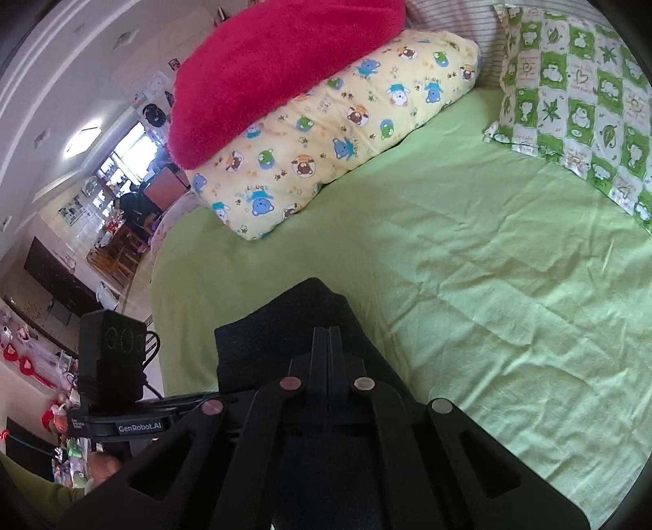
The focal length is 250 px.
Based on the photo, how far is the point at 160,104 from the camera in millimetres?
1779

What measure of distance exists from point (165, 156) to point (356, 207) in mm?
2678

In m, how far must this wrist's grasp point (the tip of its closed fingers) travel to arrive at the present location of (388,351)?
0.082

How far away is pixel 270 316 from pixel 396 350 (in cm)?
10.5

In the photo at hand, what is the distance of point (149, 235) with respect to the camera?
3.376 metres

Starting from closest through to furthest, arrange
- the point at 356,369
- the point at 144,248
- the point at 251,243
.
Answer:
the point at 356,369 → the point at 251,243 → the point at 144,248

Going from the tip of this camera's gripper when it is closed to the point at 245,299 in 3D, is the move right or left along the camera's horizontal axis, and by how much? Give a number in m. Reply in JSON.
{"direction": "left", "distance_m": 0.100}

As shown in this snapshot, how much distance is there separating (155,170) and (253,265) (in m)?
2.482

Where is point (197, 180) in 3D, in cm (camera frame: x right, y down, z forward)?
(-18.5, -12.8, 31.6)

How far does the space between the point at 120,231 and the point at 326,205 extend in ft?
14.868

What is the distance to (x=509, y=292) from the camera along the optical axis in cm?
15.7

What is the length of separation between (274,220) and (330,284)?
141 millimetres

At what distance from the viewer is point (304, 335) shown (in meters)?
0.183

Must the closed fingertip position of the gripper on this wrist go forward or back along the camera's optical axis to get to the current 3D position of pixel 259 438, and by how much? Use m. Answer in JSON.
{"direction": "back", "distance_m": 0.076}

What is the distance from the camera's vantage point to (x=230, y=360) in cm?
18.5

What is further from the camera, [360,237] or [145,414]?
[360,237]

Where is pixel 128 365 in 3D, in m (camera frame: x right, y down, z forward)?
(-0.173, 0.086, 0.159)

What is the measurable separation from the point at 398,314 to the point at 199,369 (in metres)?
0.243

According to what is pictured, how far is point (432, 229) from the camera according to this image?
0.227 meters

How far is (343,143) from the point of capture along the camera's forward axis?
0.307m

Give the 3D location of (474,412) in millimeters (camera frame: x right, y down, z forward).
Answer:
(103, 98, 128)

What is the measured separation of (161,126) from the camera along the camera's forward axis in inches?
75.55

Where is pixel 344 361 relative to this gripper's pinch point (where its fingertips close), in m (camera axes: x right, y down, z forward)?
(0.007, 0.001, -0.033)

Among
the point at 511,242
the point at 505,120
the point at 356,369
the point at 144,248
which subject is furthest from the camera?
the point at 144,248

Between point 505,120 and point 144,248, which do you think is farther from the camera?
point 144,248

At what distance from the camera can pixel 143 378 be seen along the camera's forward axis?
180mm

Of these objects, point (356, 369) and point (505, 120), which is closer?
point (356, 369)
